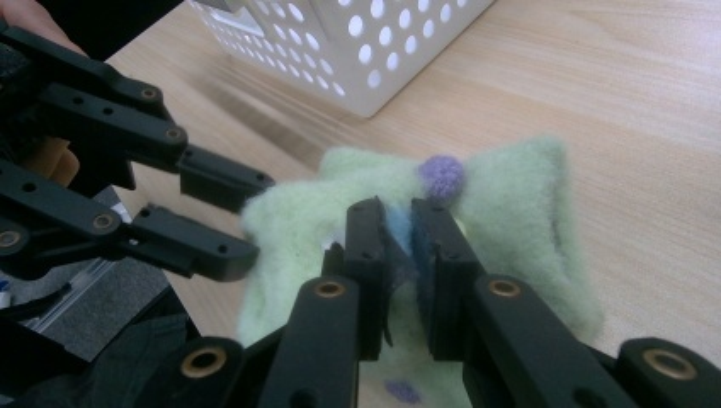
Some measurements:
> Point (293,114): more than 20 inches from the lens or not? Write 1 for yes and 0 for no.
0
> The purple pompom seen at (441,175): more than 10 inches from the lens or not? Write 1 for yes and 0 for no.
0
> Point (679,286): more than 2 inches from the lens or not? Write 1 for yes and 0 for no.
1
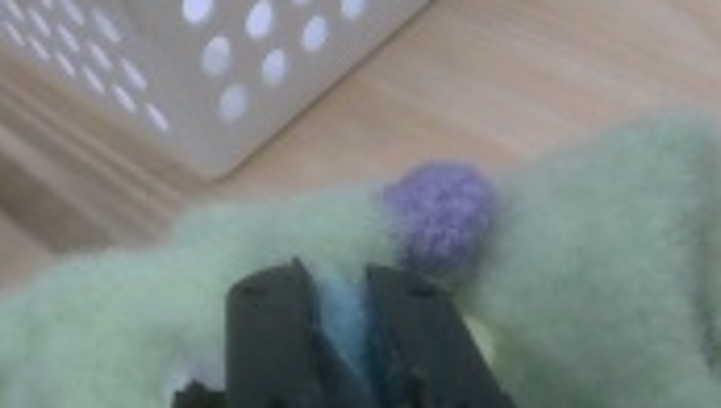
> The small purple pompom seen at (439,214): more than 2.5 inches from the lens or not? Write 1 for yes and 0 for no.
1
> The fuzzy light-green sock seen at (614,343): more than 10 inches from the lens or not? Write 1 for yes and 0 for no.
0
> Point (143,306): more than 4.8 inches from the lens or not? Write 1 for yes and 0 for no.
1
